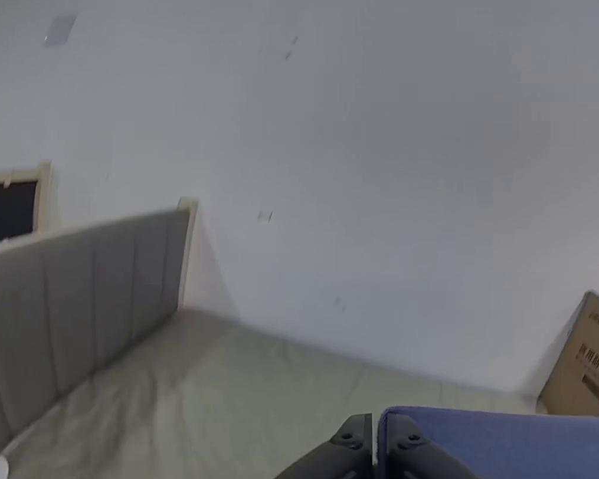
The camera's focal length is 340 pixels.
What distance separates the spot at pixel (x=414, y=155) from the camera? 40.3 in.
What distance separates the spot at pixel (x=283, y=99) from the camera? 42.8 in.
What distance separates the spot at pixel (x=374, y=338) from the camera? 44.9 in.
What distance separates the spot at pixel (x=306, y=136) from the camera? 42.9 in.
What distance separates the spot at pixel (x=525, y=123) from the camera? 36.0 in.
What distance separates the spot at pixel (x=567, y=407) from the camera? 32.8 in.
